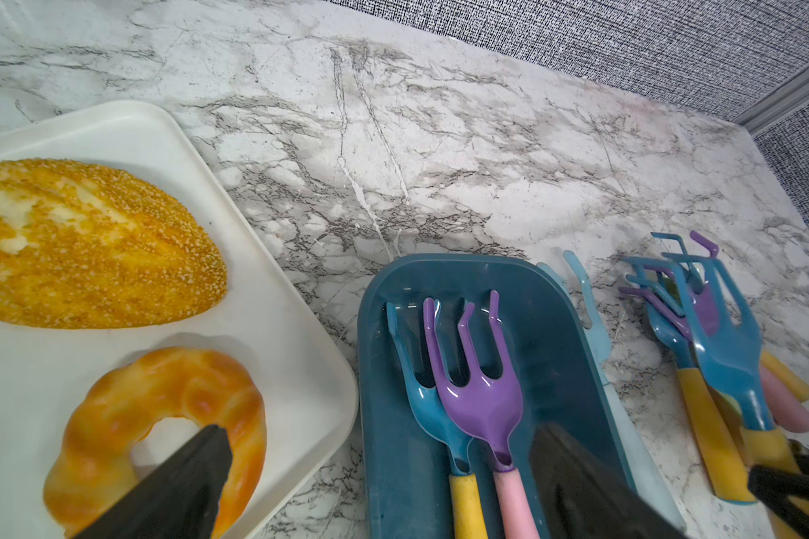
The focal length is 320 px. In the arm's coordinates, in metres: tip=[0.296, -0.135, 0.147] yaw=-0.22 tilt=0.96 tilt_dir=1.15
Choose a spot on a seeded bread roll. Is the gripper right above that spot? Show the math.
Seeded bread roll: at (45, 243)
Spot straight below the gripper: (317, 433)
Offset right in the picture ≈ -0.155 m
Offset up in the picture ≈ 0.083 m
Picture right, in the arm's axes = (cos(yaw), sin(yaw)) = (cos(-0.22), sin(-0.22)) = (0.976, -0.218)
Picture up, in the arm's axes = (-sin(yaw), cos(yaw)) = (0.218, 0.976)
Move = offset right · picture right + offset up · picture up = -0.155 · (0.976, -0.218) + 0.083 · (0.218, 0.976) = (-0.133, 0.115) m
Goal = tip + move = (0.296, -0.135) + (-0.133, 0.115) = (0.163, -0.020) m
Distance to move = √((-0.133)² + 0.115²) = 0.176 m
Lined up (within 0.02 m)? 0.176 ≥ 0.02, so no
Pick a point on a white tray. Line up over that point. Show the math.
White tray: at (0, 380)
Spot straight below the gripper: (317, 433)
Offset right in the picture ≈ -0.182 m
Offset up in the picture ≈ 0.026 m
Picture right, in the arm's axes = (cos(yaw), sin(yaw)) = (cos(-0.22), sin(-0.22)) = (0.976, -0.218)
Picture up, in the arm's axes = (-sin(yaw), cos(yaw)) = (0.218, 0.976)
Move = offset right · picture right + offset up · picture up = -0.182 · (0.976, -0.218) + 0.026 · (0.218, 0.976) = (-0.172, 0.065) m
Goal = tip + move = (0.296, -0.135) + (-0.172, 0.065) = (0.124, -0.070) m
Distance to move = √((-0.172)² + 0.065²) = 0.184 m
Lined up already (within 0.02 m)? 0.184 ≥ 0.02, so no
